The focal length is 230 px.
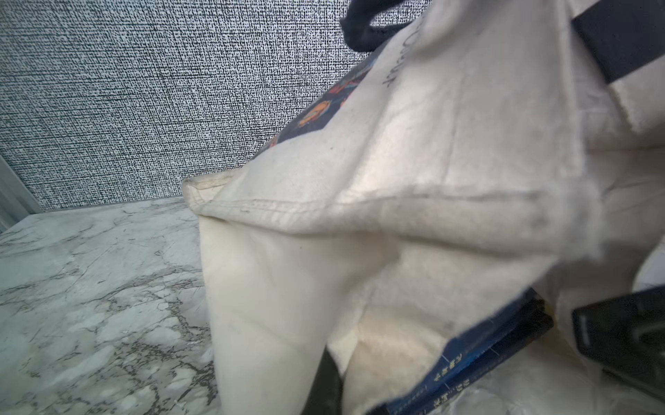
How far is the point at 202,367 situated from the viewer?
19.4 centimetres

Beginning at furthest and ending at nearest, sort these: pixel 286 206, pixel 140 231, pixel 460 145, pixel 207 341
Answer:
1. pixel 140 231
2. pixel 207 341
3. pixel 286 206
4. pixel 460 145

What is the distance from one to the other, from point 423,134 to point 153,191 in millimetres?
528

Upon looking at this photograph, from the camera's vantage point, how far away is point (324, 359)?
0.072 meters

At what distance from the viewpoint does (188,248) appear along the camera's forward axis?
0.307 metres

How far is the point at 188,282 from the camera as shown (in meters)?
0.263

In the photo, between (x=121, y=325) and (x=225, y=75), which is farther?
(x=225, y=75)

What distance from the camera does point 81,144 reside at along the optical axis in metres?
0.387

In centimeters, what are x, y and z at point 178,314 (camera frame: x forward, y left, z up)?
(23.1, 16.0, -9.8)

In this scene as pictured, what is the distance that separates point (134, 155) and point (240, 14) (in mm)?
289

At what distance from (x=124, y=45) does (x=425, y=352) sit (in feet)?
1.672

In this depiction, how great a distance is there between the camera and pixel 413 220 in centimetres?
6.1

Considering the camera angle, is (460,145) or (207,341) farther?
(207,341)

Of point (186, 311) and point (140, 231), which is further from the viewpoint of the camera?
point (140, 231)

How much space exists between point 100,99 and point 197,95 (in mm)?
140

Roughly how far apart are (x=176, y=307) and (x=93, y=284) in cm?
11.4

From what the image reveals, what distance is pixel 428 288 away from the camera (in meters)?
0.062

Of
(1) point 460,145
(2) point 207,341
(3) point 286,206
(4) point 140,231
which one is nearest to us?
(1) point 460,145

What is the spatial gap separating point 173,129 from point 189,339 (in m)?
0.347

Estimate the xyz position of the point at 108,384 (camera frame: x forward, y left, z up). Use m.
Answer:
(0.183, 0.182, -0.129)

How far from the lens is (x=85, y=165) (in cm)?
40.1

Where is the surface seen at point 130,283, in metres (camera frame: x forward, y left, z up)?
(0.261, 0.235, -0.078)

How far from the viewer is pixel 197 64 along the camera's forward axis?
369 mm
